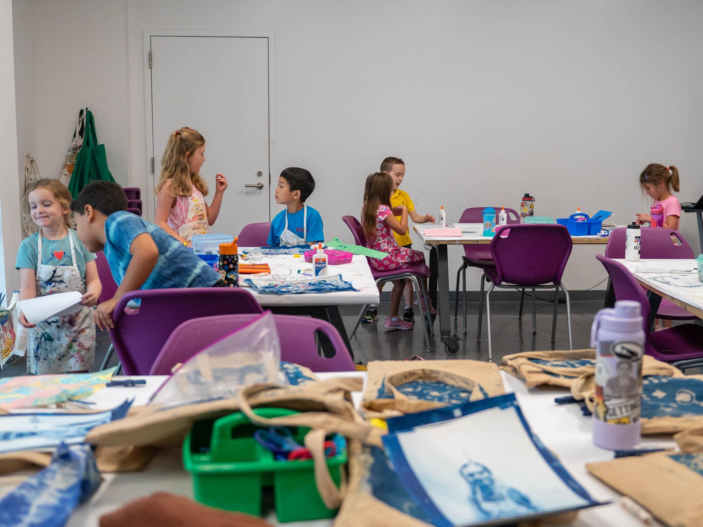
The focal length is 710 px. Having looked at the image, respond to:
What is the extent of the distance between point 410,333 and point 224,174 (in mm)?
2156

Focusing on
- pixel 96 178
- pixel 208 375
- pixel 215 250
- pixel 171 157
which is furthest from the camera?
pixel 96 178

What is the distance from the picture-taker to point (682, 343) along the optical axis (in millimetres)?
2872

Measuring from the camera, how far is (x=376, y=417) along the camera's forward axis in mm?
1225

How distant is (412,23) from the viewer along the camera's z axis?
19.4 feet

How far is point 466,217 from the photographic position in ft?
18.9

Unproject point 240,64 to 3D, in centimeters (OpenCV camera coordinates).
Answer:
(-92, -166, 589)

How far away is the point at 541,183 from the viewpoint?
6.11 metres

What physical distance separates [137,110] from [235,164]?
0.92 meters

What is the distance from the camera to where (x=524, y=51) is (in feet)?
19.6

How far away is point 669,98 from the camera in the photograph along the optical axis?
6.01 metres

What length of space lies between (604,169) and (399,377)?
5240 millimetres

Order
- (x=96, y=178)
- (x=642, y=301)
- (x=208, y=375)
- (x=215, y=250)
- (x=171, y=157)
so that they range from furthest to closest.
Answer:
(x=96, y=178)
(x=171, y=157)
(x=215, y=250)
(x=642, y=301)
(x=208, y=375)

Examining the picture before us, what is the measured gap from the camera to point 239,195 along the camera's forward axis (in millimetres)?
6034

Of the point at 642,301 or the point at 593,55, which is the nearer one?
the point at 642,301

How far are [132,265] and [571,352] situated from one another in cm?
150

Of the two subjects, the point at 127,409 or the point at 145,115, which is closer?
the point at 127,409

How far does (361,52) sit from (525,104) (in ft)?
4.82

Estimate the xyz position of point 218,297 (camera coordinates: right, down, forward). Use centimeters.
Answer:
(-40, 10, 212)

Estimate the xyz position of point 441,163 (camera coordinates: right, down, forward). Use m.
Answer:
(0.77, -0.86, 6.08)

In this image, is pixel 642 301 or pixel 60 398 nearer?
pixel 60 398

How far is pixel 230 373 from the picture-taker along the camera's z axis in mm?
1188

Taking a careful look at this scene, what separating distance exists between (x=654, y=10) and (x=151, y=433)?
241 inches
